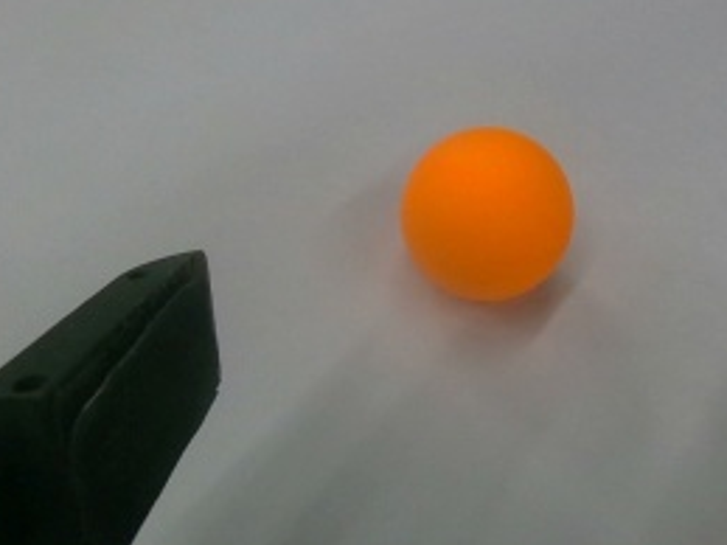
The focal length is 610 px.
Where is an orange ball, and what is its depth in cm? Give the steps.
Position in the image: (487, 195)
Endpoints: (402, 213), (574, 213)
Span in the image = 574 - 402 = 172 px
Physical span ≈ 3.8 cm
Depth = focal length · physical span / span in the image = 610 · 3.8 / 172 = 13.5 cm
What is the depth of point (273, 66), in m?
0.200
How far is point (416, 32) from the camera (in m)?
0.219
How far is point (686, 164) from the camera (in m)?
0.191
